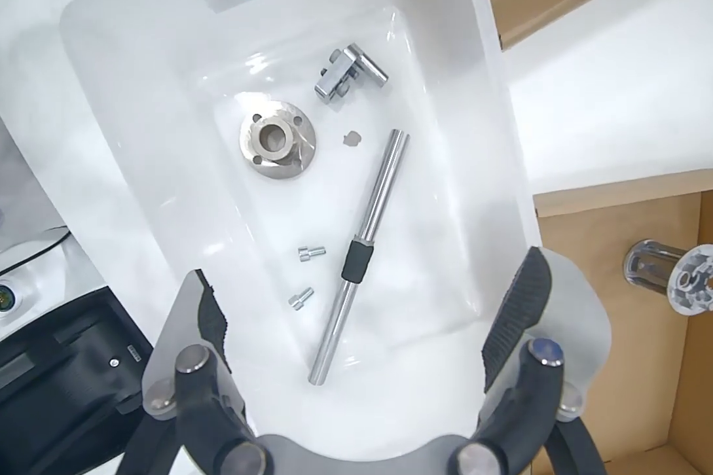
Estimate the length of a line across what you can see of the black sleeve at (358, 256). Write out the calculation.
Real size ≈ 3.7 cm
Edges: (350, 282), (364, 240)
Size in the image = √((364 - 350)² + (282 - 240)²) = 44 px
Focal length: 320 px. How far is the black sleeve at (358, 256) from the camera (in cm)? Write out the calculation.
Distance from the camera = focal length · real size / size in the image = 320 · 3.7 / 44 = 26.9 cm
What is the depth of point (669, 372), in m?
0.311
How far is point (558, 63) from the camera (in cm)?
24.7
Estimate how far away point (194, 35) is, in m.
0.203
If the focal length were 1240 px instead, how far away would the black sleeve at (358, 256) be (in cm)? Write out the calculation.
Distance from the camera = focal length · real size / size in the image = 1240 · 3.7 / 44 = 104.3 cm
